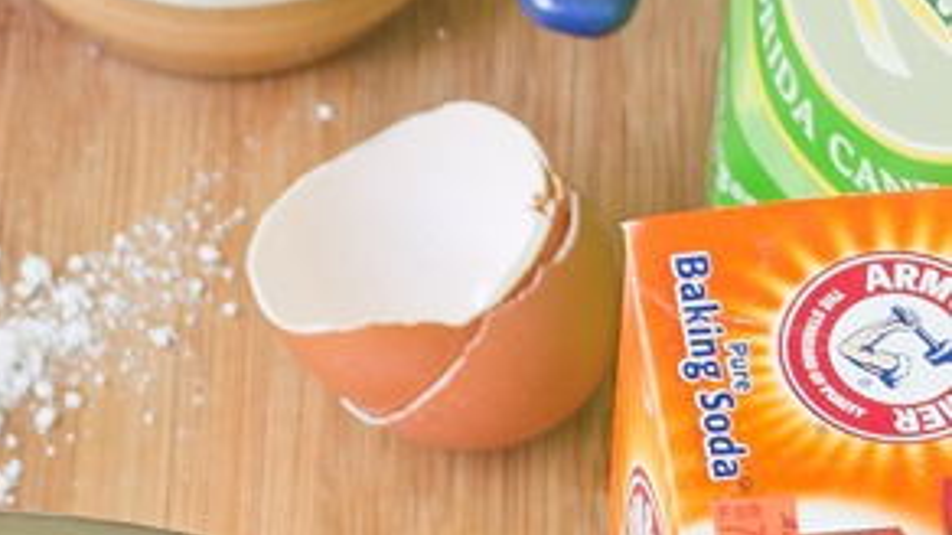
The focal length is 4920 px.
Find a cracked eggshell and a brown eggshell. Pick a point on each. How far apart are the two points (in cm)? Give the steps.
Cracked eggshell: at (445, 282), depth: about 69.4 cm
Brown eggshell: at (523, 350), depth: about 68.0 cm
Offset in the image plane: about 1.5 cm
Depth offset = 69.4 - 68.0 = 1.4 cm
Distance = sqrt(offset in the image plane^2 + depth offset^2) = sqrt(1.5^2 + 1.4^2) = 2.1 cm
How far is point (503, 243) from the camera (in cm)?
69.0
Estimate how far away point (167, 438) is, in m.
0.711
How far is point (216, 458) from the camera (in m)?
0.710
